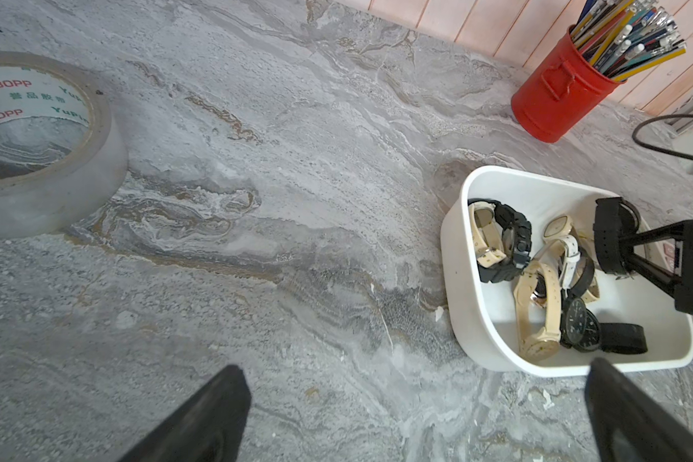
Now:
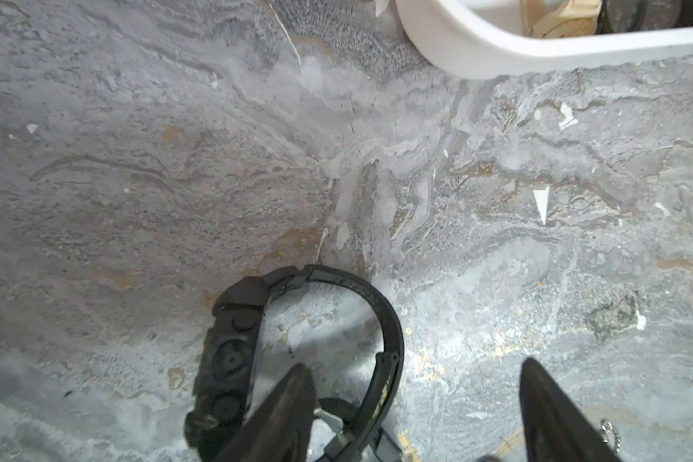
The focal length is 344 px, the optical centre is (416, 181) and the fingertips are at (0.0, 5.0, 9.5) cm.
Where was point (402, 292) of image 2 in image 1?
out of view
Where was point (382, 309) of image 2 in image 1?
out of view
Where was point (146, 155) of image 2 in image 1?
[292, 407]
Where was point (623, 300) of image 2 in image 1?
out of view
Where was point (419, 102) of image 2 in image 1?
[459, 381]
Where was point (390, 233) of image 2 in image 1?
out of view
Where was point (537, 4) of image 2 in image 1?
[525, 322]
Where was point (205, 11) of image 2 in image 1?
[344, 310]
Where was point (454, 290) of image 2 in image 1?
out of view
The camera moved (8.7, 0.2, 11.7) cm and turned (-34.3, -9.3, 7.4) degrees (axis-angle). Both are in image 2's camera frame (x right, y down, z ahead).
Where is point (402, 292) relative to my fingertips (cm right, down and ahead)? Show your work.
Match in image 1: out of view, so can't triangulate
Depth by eye ~ 17.1 cm
Right of the camera ~ -0.7 cm
Down from the camera ~ 5.1 cm
From the fingertips = (right, down, depth) - fingertips = (-0.7, 5.1, 17.1) - (0.0, 5.0, 9.5) = (-0.7, 0.1, 7.6) cm
Would the fingertips close on that exact spot? no
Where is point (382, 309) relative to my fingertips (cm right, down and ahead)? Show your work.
Match in image 1: out of view, so can't triangulate
Depth by eye ~ 15.5 cm
Right of the camera ~ -1.5 cm
Down from the camera ~ 5.4 cm
From the fingertips = (right, down, depth) - fingertips = (-1.5, 5.4, 15.5) - (0.0, 5.0, 9.5) = (-1.5, 0.4, 6.0) cm
Would the fingertips close on that exact spot? no
